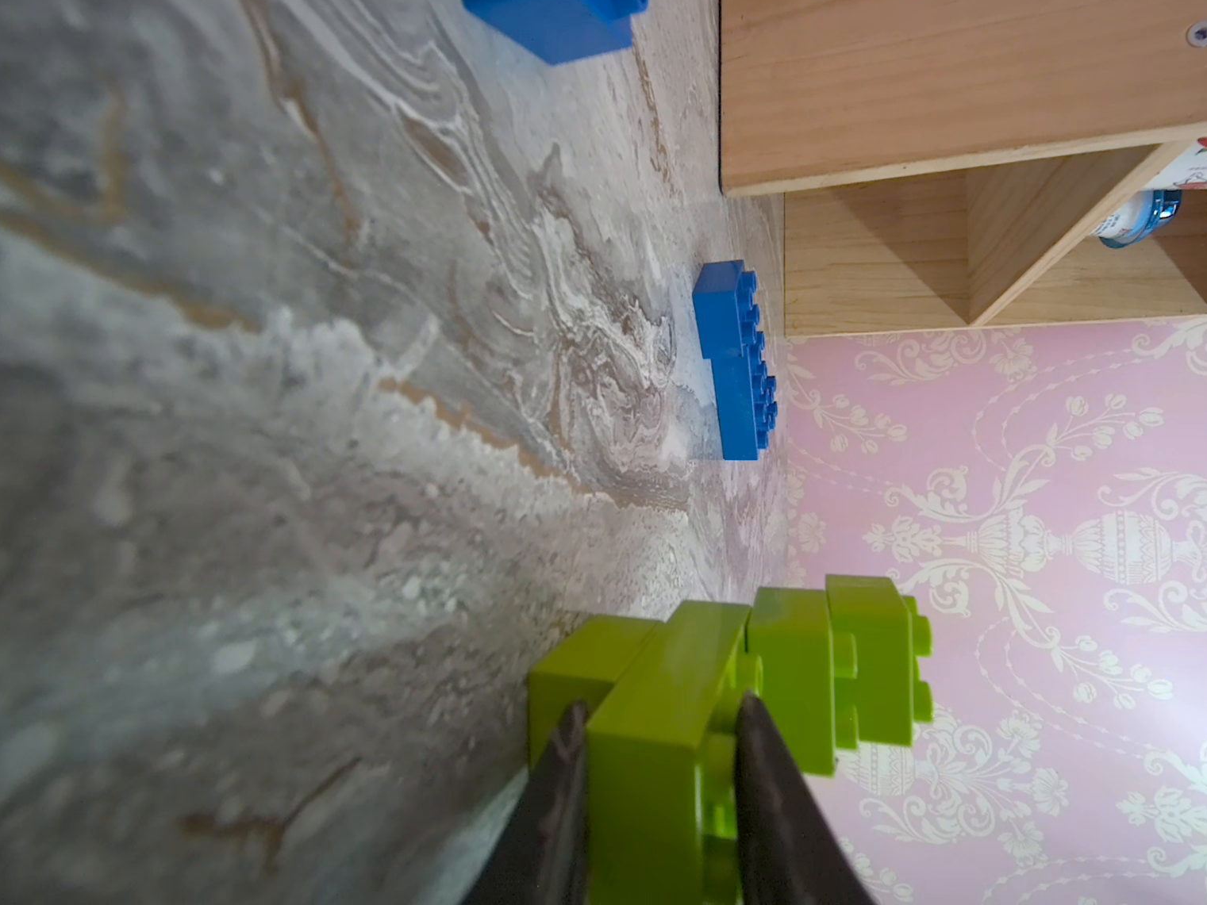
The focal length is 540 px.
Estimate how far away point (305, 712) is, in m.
0.06
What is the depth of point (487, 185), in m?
0.10
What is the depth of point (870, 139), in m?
0.27
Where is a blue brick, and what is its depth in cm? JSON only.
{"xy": [562, 1], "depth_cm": 9.1}
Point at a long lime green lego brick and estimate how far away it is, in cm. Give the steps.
Pixel: (663, 724)
Opposite edges: (589, 753), (733, 753)
Size in the image = 733 − 589 = 144 px
Actual size ≈ 2.3 cm
Depth = focal length × actual size ÷ size in the image = 540 × 2.3 ÷ 144 = 8.6 cm
